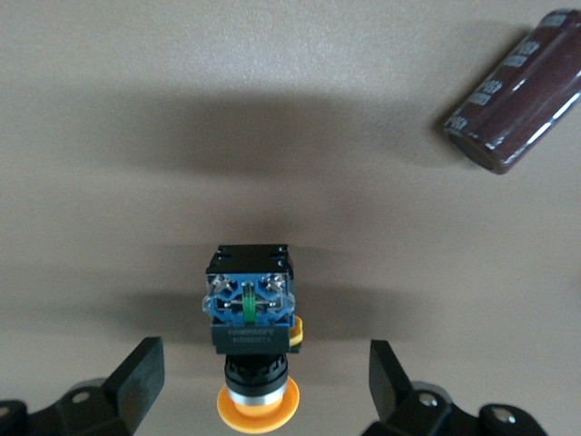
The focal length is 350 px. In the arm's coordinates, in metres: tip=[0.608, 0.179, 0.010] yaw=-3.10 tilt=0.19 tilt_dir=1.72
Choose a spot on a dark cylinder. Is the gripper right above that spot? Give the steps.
Dark cylinder: pixel (533, 86)
Spot straight below the gripper: (269, 347)
Offset right in the image ~ 0.095 m
Offset up in the image ~ 0.113 m
Image right, in the arm's axes = (cos(yaw), sin(yaw)) = (cos(-3.10), sin(-3.10)) = (-0.999, -0.042)
Image up, in the arm's axes = (-sin(yaw), cos(yaw)) = (0.042, -0.999)
Move = offset right * image right + offset up * image up = 0.095 * (-0.999, -0.042) + 0.113 * (0.042, -0.999) = (-0.090, -0.117) m
New position = tip + move = (0.608, 0.179) + (-0.090, -0.117) = (0.518, 0.062) m
Length of the move = sqrt((-0.090)**2 + (-0.117)**2) = 0.148 m
Lined up (within 0.02 m)? 0.148 >= 0.02, so no
